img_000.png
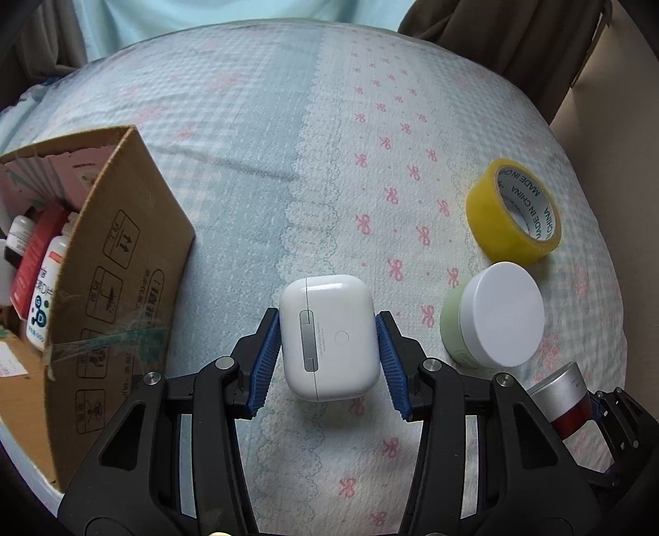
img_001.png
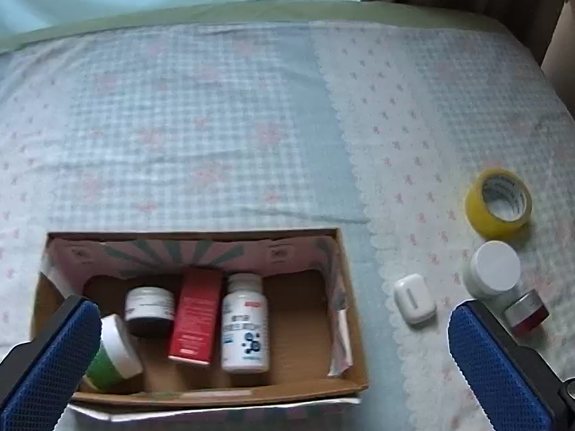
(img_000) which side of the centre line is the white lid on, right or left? Right.
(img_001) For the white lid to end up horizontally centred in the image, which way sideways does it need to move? Left.
